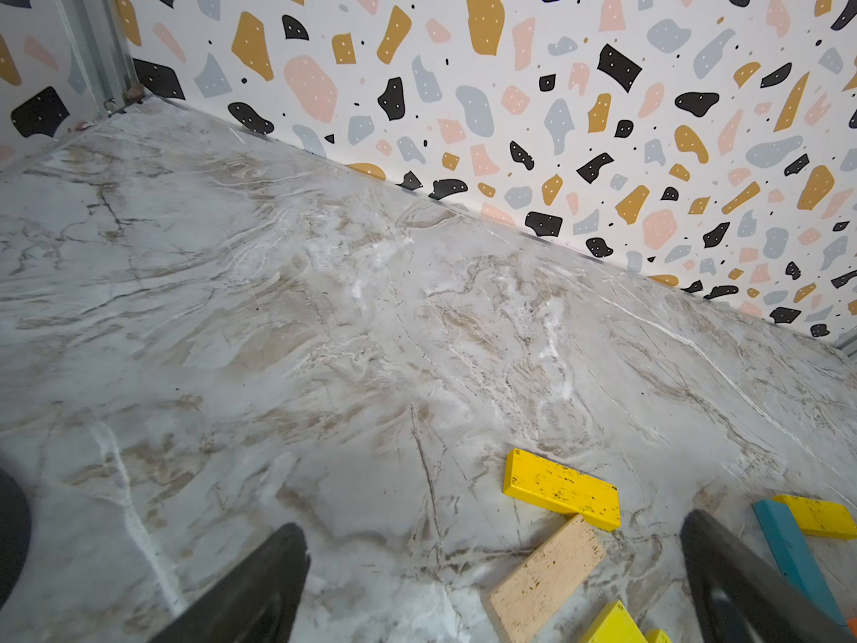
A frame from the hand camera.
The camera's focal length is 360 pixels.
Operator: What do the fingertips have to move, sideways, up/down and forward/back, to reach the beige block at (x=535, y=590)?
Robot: right: 3.3cm; down: 13.9cm; forward: 6.7cm
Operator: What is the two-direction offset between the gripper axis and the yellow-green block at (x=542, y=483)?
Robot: right: 4.5cm; down: 12.1cm
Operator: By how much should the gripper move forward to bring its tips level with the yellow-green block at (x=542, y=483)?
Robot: 12.6cm
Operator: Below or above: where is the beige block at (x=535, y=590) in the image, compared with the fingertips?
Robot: below
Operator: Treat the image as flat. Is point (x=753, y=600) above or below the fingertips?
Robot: below
